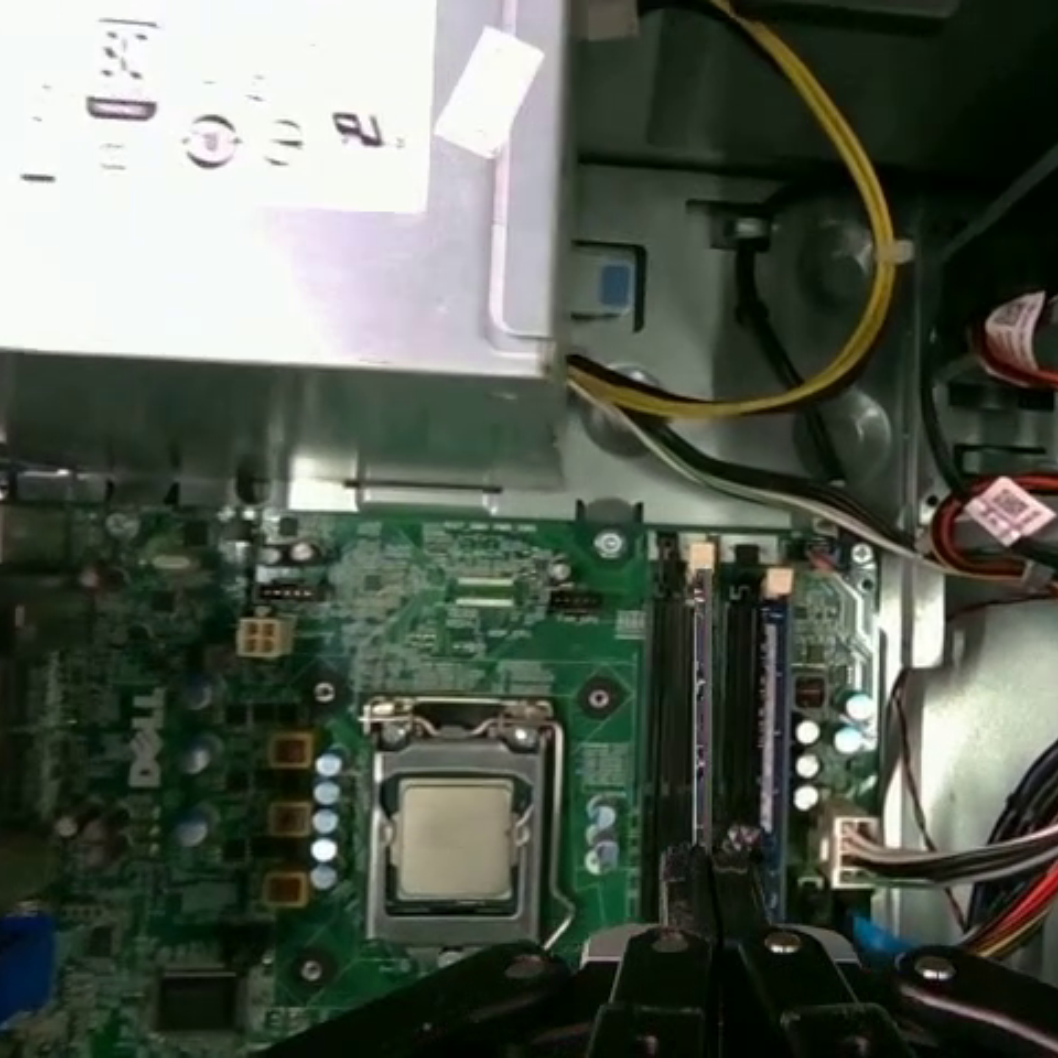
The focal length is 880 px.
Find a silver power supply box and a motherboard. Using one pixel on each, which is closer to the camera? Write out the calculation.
Silver power supply box: pixel (258, 230), depth ≈ 10.3 cm
Motherboard: pixel (353, 750), depth ≈ 23.6 cm
Compare the depths: 10.3 < 23.6
Closer to the camera: silver power supply box
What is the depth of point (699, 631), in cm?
24.2
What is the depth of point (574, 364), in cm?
23.3
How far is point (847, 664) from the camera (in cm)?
25.0
